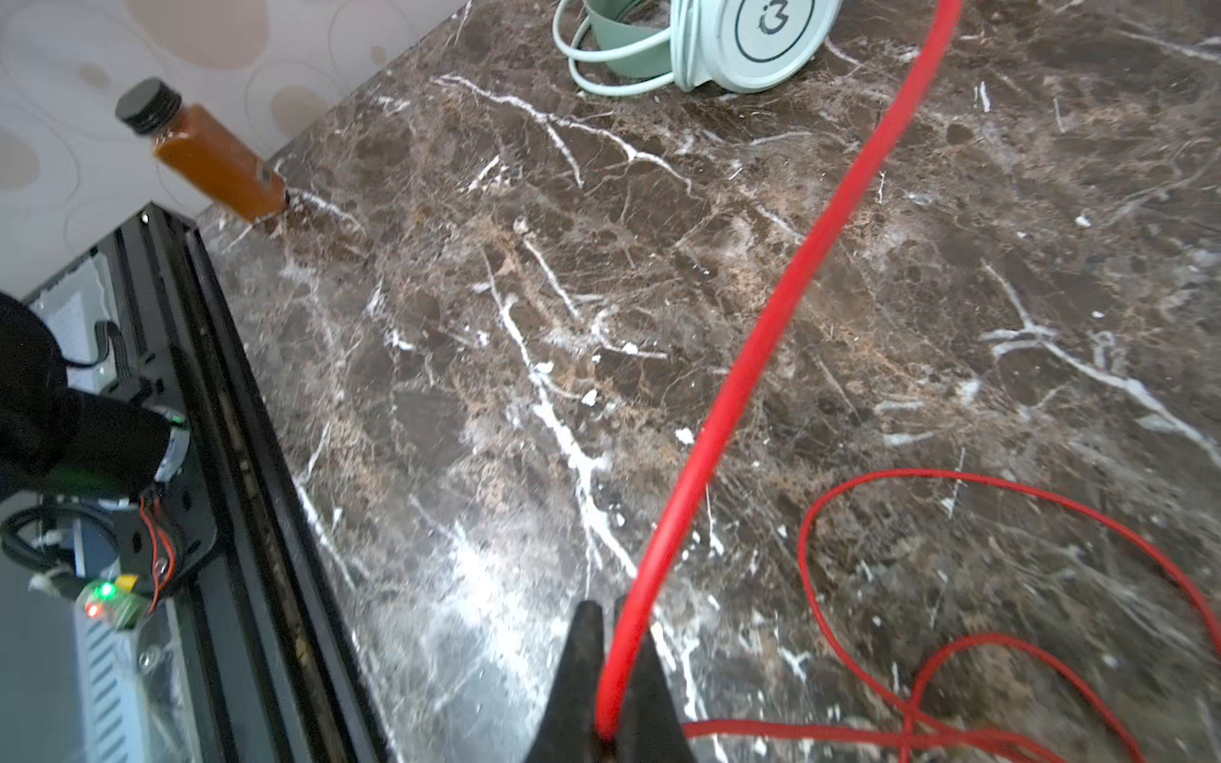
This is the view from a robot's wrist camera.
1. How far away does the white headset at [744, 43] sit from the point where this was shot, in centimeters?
The camera is 29.2 cm from the white headset at [744, 43].
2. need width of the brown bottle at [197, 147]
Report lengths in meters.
Around 0.050 m across.
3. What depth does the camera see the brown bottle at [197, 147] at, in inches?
That's 13.5 in.
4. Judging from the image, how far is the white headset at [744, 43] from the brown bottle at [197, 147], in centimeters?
Roughly 42.7 cm in a straight line.
